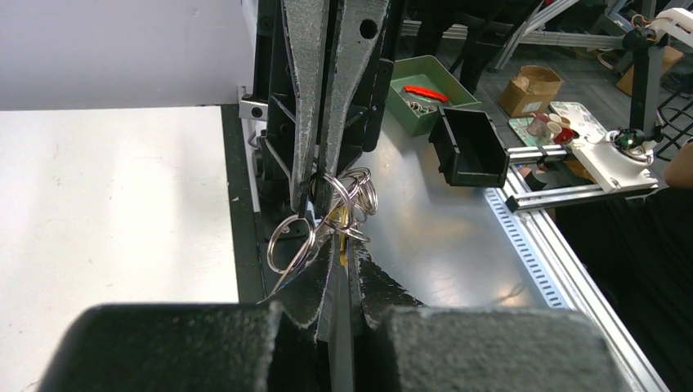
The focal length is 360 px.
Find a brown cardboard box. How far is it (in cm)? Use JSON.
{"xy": [535, 85], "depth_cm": 223.0}
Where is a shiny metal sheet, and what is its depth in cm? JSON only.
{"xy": [441, 248], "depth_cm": 63.5}
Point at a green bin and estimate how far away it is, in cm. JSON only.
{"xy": [419, 71], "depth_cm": 93.3}
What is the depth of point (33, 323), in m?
0.442
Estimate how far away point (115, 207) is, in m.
0.559
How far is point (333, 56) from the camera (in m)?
0.146
